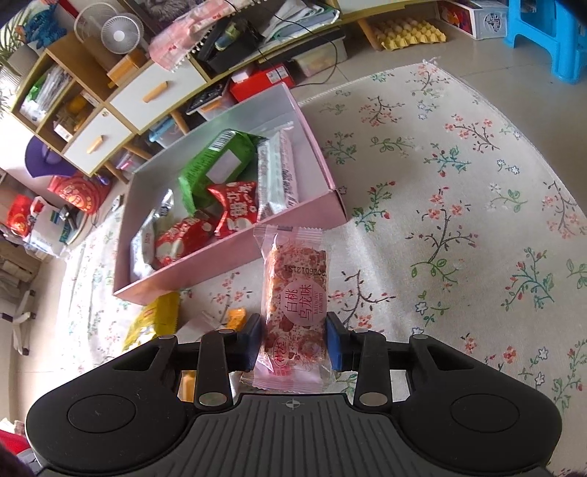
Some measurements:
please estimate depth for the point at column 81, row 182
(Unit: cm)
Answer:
109 cm
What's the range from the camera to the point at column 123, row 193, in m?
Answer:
1.14 m
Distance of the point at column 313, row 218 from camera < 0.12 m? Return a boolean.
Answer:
false
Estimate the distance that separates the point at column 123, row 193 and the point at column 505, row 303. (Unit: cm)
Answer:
144 cm
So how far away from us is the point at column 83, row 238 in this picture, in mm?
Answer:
1211 mm
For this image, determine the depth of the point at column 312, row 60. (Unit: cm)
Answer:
83 cm
